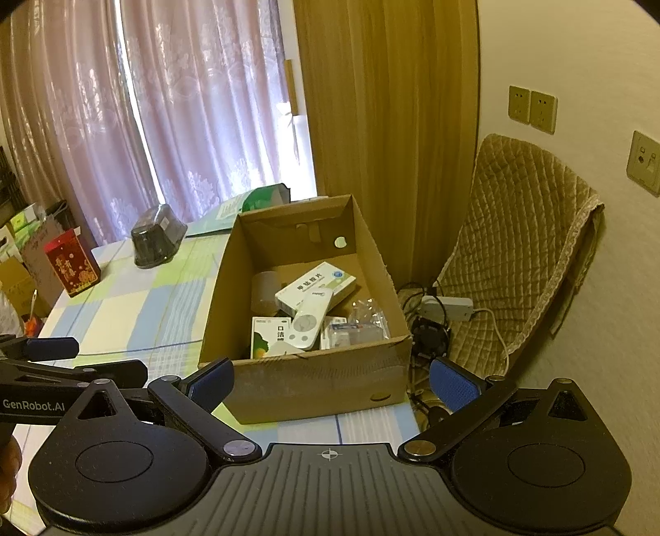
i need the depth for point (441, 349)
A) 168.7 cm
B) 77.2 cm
B) 77.2 cm
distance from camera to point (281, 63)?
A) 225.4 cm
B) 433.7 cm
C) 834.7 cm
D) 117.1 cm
D) 117.1 cm
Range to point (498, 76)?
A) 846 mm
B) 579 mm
B) 579 mm
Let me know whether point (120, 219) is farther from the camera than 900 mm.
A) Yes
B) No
A) Yes
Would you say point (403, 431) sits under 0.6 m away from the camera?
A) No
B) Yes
B) Yes
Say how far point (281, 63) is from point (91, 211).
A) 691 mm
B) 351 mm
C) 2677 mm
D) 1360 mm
D) 1360 mm
